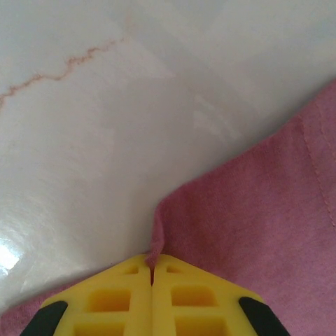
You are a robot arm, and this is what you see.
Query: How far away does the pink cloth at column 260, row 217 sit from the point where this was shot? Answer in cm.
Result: 9.2
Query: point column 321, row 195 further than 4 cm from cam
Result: Yes.
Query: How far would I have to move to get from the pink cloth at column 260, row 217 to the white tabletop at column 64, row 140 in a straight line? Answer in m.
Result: 0.068
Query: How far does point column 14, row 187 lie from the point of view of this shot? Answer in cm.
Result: 8.5
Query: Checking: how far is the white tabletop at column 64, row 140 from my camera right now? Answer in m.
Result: 0.084
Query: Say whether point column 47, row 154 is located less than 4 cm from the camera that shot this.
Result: No.
